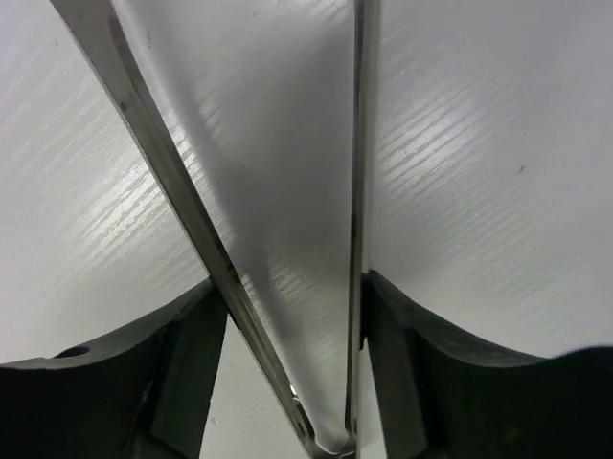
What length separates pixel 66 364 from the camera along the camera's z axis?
62 mm

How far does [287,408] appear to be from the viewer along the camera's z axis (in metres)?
0.178

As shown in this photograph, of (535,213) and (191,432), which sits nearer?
(191,432)

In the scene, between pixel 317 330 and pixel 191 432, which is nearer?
pixel 191 432

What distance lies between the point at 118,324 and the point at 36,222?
5.2 centimetres

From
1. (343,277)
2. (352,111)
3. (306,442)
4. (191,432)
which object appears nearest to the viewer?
(191,432)

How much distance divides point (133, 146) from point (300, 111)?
0.191 feet

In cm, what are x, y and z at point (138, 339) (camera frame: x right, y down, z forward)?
(-3.7, 2.4, 8.3)

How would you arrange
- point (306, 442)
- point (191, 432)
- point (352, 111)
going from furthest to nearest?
1. point (306, 442)
2. point (352, 111)
3. point (191, 432)

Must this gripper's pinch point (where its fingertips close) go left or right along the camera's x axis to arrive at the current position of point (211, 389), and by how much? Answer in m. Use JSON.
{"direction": "left", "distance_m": 0.027}

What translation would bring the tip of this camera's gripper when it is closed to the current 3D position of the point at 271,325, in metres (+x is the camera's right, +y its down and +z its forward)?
(-0.010, 0.020, 0.009)

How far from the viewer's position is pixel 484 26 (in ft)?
0.363

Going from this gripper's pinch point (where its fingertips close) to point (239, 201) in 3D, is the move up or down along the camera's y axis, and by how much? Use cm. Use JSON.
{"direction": "up", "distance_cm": 3.0}

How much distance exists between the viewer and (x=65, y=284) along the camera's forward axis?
0.503ft

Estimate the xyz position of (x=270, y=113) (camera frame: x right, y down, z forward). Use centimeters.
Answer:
(-1.2, -3.9, 12.3)

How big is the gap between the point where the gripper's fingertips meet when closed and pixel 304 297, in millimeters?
8

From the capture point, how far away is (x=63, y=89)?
12.1 cm

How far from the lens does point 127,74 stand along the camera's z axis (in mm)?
118

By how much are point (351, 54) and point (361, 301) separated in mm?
88

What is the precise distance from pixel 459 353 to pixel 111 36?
12.9 centimetres

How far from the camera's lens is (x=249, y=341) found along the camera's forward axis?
0.518ft

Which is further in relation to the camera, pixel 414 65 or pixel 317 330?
pixel 317 330

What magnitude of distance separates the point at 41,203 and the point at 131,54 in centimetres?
6.7

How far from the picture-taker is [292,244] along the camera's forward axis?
0.142 m

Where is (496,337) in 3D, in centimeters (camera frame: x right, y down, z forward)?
(7.9, 4.4, 15.8)

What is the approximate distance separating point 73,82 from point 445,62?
0.118m

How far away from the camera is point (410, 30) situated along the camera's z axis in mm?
112
